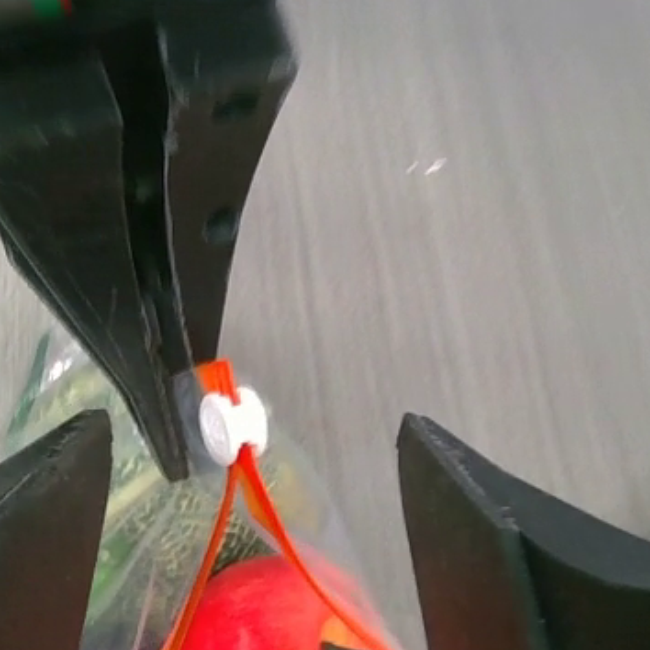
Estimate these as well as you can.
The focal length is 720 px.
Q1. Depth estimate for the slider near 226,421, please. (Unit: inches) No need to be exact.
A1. 6 inches.

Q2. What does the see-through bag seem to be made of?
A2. Clear plastic

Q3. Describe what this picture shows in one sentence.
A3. Black gripper parts are near a clear bag with orange cords, a white round piece and a round red item, in front of a plain grey surface.

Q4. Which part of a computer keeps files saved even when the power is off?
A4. The storage drive

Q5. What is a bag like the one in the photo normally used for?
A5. It is used for holding and carrying things.

